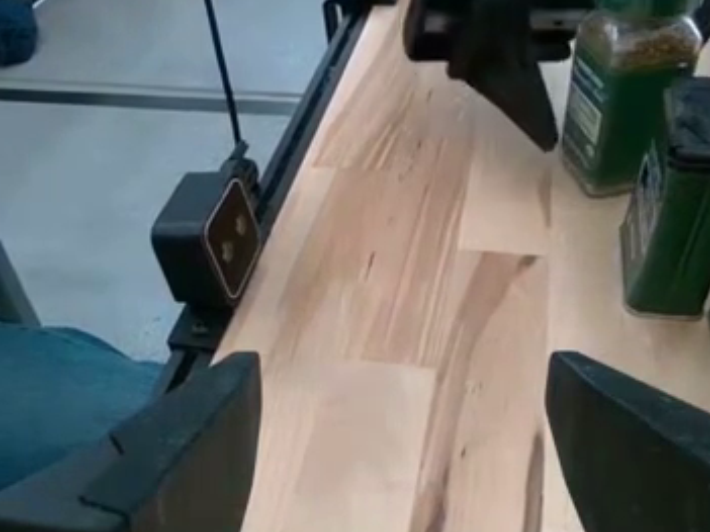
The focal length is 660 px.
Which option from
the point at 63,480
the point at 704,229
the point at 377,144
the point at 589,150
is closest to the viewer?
the point at 63,480

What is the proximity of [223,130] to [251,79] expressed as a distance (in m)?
0.217

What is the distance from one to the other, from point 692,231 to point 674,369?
0.056 m

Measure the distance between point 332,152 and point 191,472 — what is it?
330 millimetres

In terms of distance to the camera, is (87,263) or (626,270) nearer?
(626,270)

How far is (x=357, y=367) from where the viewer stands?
276mm

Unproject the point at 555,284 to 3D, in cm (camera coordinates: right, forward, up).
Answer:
(9.1, 29.9, -0.8)

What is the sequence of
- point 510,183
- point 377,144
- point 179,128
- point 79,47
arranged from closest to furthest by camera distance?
point 510,183, point 377,144, point 179,128, point 79,47

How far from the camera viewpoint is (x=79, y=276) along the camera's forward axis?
4.735 ft

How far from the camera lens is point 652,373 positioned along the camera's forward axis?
26.0 cm

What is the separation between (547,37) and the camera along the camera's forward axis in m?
0.352

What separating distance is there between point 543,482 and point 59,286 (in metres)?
1.394

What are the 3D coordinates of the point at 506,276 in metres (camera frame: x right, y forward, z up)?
(0.071, 0.305, -0.005)

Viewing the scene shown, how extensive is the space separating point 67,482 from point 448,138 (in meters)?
0.349

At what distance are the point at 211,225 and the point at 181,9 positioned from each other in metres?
2.386

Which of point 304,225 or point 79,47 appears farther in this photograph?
point 79,47

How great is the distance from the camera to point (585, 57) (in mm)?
310

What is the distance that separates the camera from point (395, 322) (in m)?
0.291

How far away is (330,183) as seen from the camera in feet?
1.206

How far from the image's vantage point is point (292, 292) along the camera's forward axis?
12.21 inches

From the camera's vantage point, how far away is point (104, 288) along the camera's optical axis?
1.411 meters

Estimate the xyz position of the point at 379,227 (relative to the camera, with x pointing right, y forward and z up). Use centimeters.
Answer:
(1.3, 33.7, 2.0)

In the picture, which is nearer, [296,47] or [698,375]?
[698,375]
